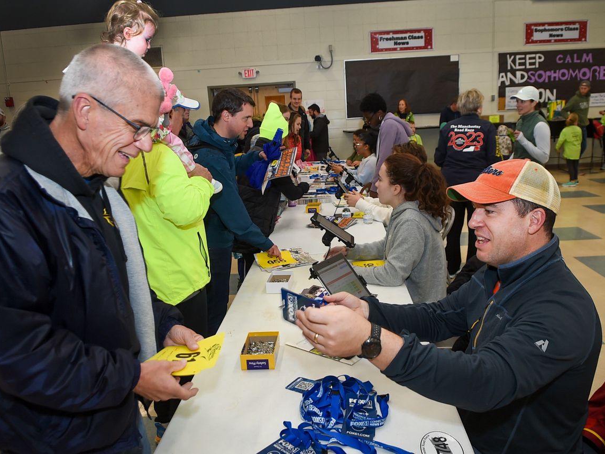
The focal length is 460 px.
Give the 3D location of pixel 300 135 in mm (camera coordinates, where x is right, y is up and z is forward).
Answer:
(-32, 1537, 7762)

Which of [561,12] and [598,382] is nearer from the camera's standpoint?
[598,382]

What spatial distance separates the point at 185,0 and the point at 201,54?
1.42 meters

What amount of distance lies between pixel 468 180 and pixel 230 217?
2588 millimetres

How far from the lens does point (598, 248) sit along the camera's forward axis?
4.92 metres

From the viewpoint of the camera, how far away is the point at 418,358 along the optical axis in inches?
43.9

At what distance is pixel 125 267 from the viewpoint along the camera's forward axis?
1.34m

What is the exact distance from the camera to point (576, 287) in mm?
1277

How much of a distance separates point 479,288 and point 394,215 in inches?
38.3

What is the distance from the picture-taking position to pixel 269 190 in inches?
132

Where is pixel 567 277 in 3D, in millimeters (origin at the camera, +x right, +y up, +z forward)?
(738, -139, 1297)

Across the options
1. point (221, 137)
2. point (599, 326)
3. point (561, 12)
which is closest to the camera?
point (599, 326)

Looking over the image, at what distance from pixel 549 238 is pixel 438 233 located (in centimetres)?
112

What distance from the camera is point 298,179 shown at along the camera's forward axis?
5797 millimetres

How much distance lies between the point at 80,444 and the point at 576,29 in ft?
38.1

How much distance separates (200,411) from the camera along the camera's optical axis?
1393mm

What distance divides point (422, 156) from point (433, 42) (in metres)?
7.44

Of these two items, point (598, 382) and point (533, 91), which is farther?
point (533, 91)

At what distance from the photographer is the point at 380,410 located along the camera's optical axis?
52.0 inches

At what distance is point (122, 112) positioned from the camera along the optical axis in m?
1.06

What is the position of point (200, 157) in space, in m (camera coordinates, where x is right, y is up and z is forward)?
(-0.58, 0.39, 2.61)

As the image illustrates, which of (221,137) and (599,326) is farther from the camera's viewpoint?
(221,137)

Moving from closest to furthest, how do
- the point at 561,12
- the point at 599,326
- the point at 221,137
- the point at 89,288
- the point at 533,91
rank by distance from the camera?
the point at 89,288, the point at 599,326, the point at 221,137, the point at 533,91, the point at 561,12
